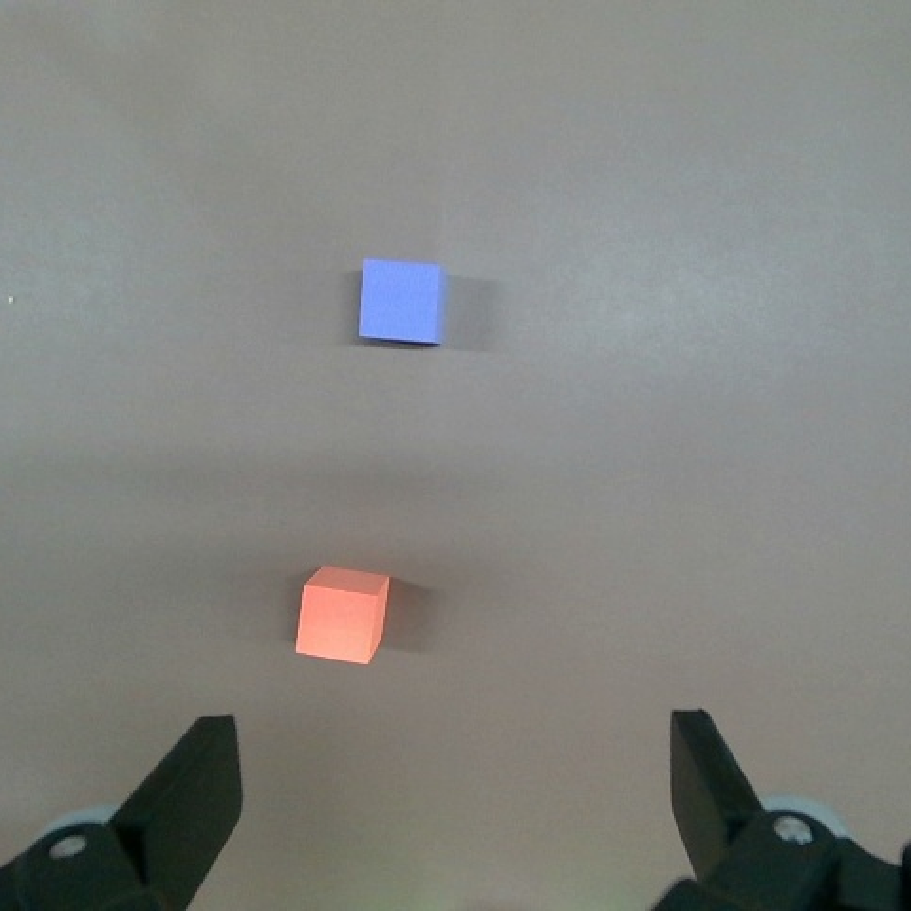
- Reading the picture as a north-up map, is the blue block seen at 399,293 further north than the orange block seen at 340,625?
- Yes.
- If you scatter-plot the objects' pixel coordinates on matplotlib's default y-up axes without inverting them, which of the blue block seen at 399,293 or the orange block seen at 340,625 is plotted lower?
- The blue block.
